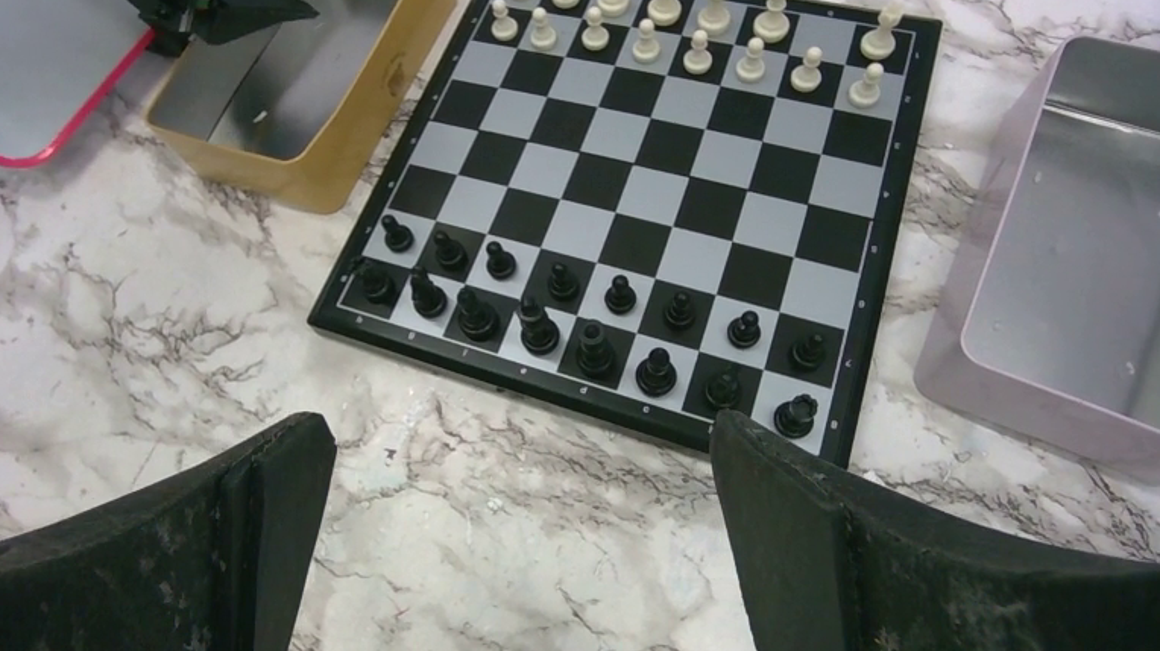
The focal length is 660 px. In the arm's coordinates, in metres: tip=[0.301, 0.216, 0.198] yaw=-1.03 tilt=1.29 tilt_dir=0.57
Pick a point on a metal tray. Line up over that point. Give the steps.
Metal tray: at (1054, 339)
Where the gripper would land: (579, 536)
Error right in the picture ≈ 0.235 m
Error up in the picture ≈ 0.085 m
Picture right, in the arm's axes = (cos(yaw), sin(yaw)) = (cos(-1.03), sin(-1.03)) = (0.515, -0.857)
Picture up, in the arm's axes = (-sin(yaw), cos(yaw)) = (0.857, 0.515)
Move = error right × picture right + error up × picture up = 0.235 × (0.515, -0.857) + 0.085 × (0.857, 0.515) = (0.194, -0.158) m
Goal = tip + move = (0.301, 0.216) + (0.194, -0.158) = (0.495, 0.058) m
Distance to move = √(0.194² + (-0.158)²) = 0.250 m
Already lined up (within 0.02 m)? 0.250 ≥ 0.02, so no
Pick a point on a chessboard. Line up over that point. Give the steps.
Chessboard: at (615, 254)
Where the gripper would land: (579, 536)
Error right in the picture ≈ 0.025 m
Error up in the picture ≈ 0.140 m
Picture right, in the arm's axes = (cos(yaw), sin(yaw)) = (cos(-1.03), sin(-1.03)) = (0.515, -0.857)
Picture up, in the arm's axes = (-sin(yaw), cos(yaw)) = (0.857, 0.515)
Move = error right × picture right + error up × picture up = 0.025 × (0.515, -0.857) + 0.140 × (0.857, 0.515) = (0.133, 0.051) m
Goal = tip + move = (0.301, 0.216) + (0.133, 0.051) = (0.434, 0.267) m
Distance to move = √(0.133² + 0.051²) = 0.142 m
Already lined up (within 0.02 m)? 0.142 ≥ 0.02, so no
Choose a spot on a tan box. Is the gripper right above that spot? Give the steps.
Tan box: at (275, 103)
Where the gripper would land: (579, 536)
Error right in the picture ≈ -0.194 m
Error up in the picture ≈ 0.282 m
Picture right, in the arm's axes = (cos(yaw), sin(yaw)) = (cos(-1.03), sin(-1.03)) = (0.515, -0.857)
Picture up, in the arm's axes = (-sin(yaw), cos(yaw)) = (0.857, 0.515)
Move = error right × picture right + error up × picture up = -0.194 × (0.515, -0.857) + 0.282 × (0.857, 0.515) = (0.142, 0.311) m
Goal = tip + move = (0.301, 0.216) + (0.142, 0.311) = (0.443, 0.527) m
Distance to move = √(0.142² + 0.311²) = 0.342 m
Lined up (within 0.02 m)? 0.342 ≥ 0.02, so no
